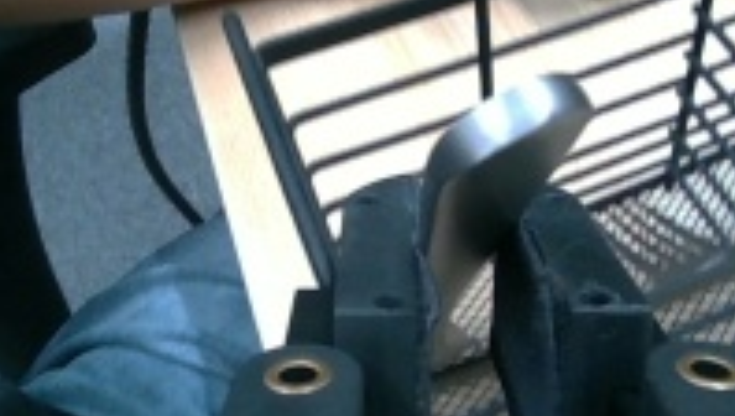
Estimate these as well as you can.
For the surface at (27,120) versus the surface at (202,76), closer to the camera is the surface at (202,76).
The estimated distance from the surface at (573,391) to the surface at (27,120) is 143 centimetres.
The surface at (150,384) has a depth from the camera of 34 centimetres.
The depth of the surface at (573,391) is 8 centimetres.
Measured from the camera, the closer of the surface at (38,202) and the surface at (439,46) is the surface at (439,46).
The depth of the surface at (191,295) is 37 centimetres.
